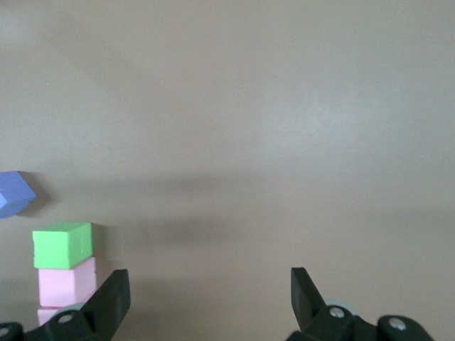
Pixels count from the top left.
How far does the hand need to go straight ahead to be even with the purple block near (14, 194)? In millimeters, please. -> 291
sideways + vertical offset from gripper axis to the pink block near (66, 285)
In millimeters, please. -> left: 243 / down: 149
What forward distance along the approach axis separates the fingertips from the green block near (62, 245)? In millimeters, please. -> 254
